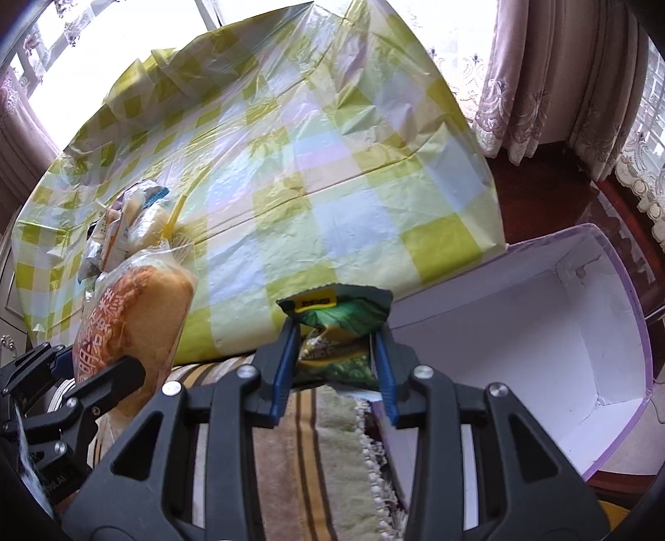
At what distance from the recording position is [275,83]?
36.7 centimetres

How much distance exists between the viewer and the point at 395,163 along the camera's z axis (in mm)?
235

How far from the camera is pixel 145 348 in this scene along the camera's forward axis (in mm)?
98

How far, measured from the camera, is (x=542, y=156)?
3.304 feet

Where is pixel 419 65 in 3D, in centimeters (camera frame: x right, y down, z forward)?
(8.4, -19.7, 19.4)

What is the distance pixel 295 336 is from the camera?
10.2cm

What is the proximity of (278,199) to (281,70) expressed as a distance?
0.32 metres

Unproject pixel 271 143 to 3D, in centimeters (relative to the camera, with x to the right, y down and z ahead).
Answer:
(-8.3, -14.7, 29.5)

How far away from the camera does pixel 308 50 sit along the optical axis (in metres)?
0.33

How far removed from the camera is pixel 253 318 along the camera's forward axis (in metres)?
0.19

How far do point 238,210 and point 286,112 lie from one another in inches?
7.11

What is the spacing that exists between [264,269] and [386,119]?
0.20m

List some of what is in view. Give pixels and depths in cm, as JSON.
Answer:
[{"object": "dark wood floor", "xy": [536, 196], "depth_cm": 91.2}, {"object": "small green snack packet", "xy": [337, 321], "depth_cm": 10.1}, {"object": "striped seat cushion", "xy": [291, 458], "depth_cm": 10.5}, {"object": "open white box", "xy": [520, 333], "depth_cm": 23.9}]

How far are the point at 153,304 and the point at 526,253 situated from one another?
11.88 inches

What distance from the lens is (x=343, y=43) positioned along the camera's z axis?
266 mm

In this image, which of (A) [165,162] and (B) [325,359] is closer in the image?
(B) [325,359]

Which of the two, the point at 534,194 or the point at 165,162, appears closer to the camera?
the point at 165,162

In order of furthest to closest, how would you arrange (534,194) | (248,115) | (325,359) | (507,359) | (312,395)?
(534,194) → (248,115) → (507,359) → (312,395) → (325,359)
